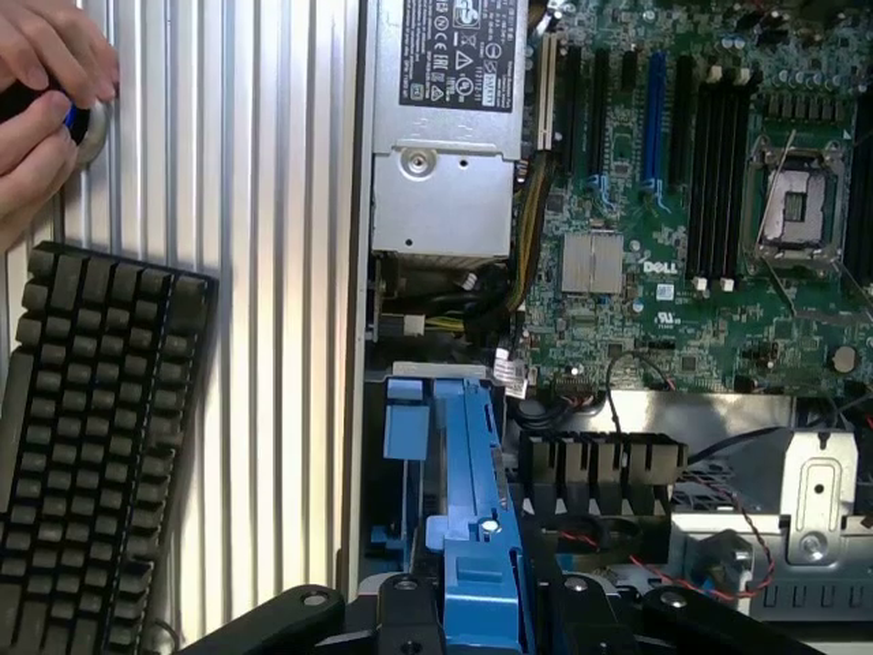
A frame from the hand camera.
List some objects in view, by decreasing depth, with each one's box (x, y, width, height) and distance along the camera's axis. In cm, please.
green motherboard: [521, 0, 352, 396]; 38.6 cm
black keyboard: [0, 243, 217, 412]; 36.3 cm
silver power supply: [372, 0, 155, 267]; 23.3 cm

